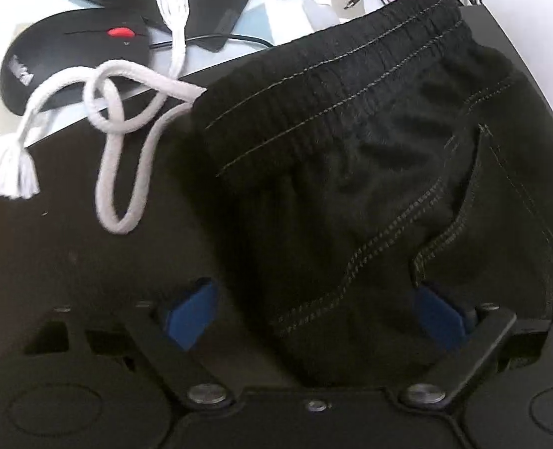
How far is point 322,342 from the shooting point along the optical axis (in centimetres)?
17.4

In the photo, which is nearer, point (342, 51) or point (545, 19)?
point (342, 51)

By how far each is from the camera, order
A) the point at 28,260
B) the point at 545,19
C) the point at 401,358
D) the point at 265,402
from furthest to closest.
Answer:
the point at 545,19 → the point at 401,358 → the point at 28,260 → the point at 265,402

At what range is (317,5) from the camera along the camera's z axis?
0.279 meters

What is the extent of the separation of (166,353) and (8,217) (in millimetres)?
130

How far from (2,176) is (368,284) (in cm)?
19.0

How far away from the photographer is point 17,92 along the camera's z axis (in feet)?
0.512

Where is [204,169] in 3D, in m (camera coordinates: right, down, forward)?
(-0.037, -0.028, 0.188)

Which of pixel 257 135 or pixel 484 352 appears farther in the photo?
pixel 257 135

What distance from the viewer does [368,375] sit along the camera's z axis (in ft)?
0.581

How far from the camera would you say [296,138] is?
0.159 meters

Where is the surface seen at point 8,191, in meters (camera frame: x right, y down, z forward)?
(-0.130, -0.013, 0.144)

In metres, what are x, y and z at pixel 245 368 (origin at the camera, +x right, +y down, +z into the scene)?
(-0.016, 0.070, 0.171)

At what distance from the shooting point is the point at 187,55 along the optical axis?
210 mm

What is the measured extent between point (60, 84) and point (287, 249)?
140mm

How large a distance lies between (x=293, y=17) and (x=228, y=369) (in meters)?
0.254

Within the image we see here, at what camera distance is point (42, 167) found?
157 millimetres

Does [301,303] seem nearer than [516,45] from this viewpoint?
Yes

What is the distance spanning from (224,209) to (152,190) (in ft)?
0.125

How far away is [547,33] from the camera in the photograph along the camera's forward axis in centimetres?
35.4

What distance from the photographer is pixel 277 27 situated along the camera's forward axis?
252 millimetres

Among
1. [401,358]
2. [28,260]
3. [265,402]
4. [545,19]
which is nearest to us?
[265,402]

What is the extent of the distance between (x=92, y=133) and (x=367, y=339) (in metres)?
0.175
